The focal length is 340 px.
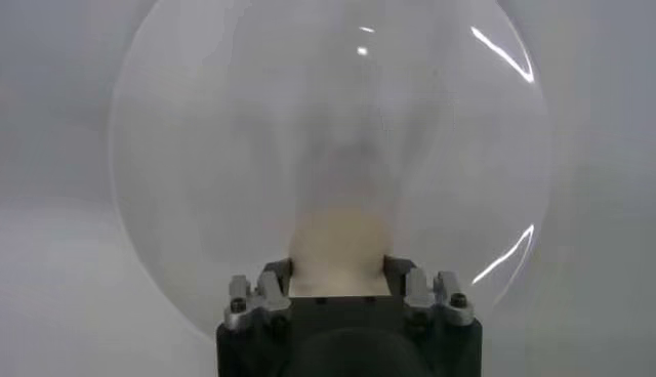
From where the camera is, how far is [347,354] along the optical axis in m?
0.12

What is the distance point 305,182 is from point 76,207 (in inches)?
6.42

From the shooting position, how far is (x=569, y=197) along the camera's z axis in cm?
28.4

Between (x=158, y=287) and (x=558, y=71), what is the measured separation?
35.8cm

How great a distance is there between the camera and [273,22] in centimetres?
24.4

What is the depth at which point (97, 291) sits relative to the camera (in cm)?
23.6

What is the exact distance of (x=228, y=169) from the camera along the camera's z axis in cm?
24.3

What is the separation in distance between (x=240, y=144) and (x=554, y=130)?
0.26 meters

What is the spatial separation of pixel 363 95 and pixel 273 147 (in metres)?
0.08

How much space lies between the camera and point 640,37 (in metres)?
0.30

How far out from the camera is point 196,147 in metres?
0.24

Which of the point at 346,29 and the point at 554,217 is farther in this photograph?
the point at 554,217

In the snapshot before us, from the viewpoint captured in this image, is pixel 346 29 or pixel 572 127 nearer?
pixel 346 29

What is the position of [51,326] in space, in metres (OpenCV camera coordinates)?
(-0.193, 0.091, 0.232)

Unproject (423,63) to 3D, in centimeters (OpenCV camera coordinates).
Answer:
(7.3, -10.3, 26.3)

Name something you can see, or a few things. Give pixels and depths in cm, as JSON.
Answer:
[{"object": "bun", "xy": [338, 246], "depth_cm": 23.0}]

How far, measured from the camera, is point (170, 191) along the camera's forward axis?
232 mm

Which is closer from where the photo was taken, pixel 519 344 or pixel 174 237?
pixel 174 237
